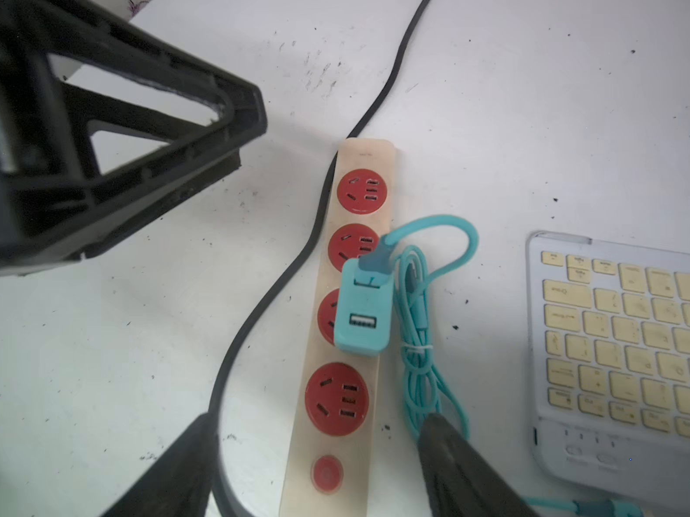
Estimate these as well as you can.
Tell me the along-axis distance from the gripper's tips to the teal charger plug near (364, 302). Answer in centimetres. 6 centimeters.
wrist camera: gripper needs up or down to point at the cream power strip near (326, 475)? Down.
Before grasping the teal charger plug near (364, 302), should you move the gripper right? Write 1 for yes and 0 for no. 1
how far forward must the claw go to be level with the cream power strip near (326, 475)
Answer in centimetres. 3 centimeters.
